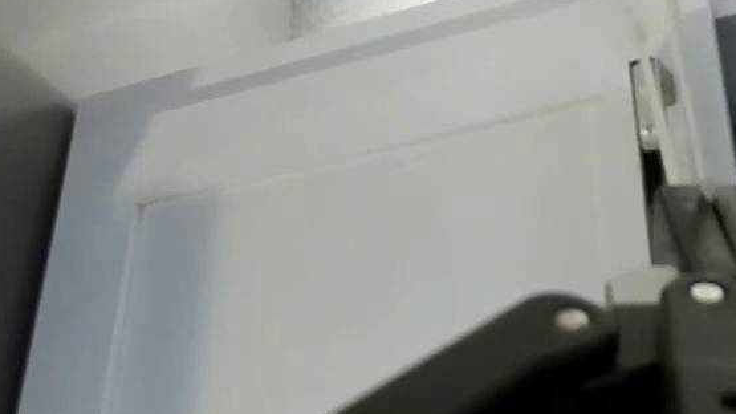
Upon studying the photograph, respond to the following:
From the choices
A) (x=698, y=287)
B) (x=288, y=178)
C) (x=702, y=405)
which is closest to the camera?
(x=702, y=405)

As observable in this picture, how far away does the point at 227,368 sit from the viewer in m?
0.508

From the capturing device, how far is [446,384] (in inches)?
4.29

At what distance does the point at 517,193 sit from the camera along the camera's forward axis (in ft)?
1.510

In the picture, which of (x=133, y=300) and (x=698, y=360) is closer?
(x=698, y=360)

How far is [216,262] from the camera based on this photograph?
0.537m

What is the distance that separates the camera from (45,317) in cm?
58.4

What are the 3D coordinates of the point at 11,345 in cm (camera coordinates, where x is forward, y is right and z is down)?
(59.5, -19.8, 7.7)

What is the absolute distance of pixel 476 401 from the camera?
0.344 ft

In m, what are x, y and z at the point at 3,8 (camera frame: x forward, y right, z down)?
(0.621, -0.216, -0.120)

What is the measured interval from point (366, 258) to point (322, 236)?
0.030 metres

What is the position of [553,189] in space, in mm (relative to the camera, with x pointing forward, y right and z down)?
(450, 87, -8)

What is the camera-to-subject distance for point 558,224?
0.442m

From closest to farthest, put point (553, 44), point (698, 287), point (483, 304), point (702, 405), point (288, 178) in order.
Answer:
point (702, 405) < point (698, 287) < point (483, 304) < point (553, 44) < point (288, 178)

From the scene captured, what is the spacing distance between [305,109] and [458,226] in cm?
12.5

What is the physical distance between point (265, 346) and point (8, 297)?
0.181 meters

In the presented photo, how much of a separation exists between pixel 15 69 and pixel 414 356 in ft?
1.083

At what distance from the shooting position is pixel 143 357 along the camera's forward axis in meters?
0.537

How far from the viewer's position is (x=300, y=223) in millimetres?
519

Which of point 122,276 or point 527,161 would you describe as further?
point 122,276

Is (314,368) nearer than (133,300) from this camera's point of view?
Yes

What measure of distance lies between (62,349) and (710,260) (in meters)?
0.487

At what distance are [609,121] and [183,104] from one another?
26.5cm
